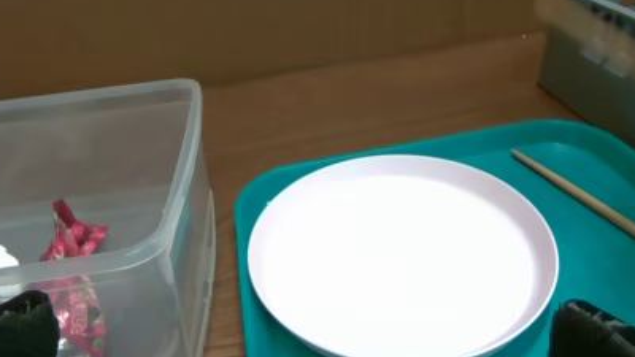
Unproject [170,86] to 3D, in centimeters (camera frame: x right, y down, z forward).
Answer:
(-10.1, -6.4, 35.0)

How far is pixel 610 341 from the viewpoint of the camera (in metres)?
0.081

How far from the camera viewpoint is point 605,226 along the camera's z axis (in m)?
0.352

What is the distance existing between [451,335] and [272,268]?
4.45 inches

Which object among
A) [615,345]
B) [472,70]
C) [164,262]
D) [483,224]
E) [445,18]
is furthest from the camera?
[445,18]

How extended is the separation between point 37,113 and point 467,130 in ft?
1.162

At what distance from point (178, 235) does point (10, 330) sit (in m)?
0.157

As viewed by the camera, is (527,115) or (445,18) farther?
(445,18)

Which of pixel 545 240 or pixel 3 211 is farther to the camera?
pixel 3 211

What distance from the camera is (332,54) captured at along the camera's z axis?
617mm

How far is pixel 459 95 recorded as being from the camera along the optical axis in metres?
0.530

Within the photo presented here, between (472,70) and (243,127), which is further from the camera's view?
(472,70)

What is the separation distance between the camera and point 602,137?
41.4 centimetres

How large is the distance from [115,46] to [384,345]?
452 mm

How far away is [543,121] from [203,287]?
1.016 ft

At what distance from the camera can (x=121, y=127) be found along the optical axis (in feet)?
1.202

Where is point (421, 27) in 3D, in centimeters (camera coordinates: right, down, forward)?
(12.7, -18.4, 62.0)

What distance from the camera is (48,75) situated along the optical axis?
57.0 cm

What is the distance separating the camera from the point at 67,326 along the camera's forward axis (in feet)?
0.752

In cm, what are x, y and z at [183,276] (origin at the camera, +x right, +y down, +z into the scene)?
(-6.6, 4.8, 25.7)

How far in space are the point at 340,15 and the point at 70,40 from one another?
0.305 meters

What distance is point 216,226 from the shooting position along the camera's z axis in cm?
39.2

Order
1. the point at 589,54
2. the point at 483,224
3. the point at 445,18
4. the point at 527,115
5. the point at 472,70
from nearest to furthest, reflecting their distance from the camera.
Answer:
the point at 483,224, the point at 589,54, the point at 527,115, the point at 472,70, the point at 445,18
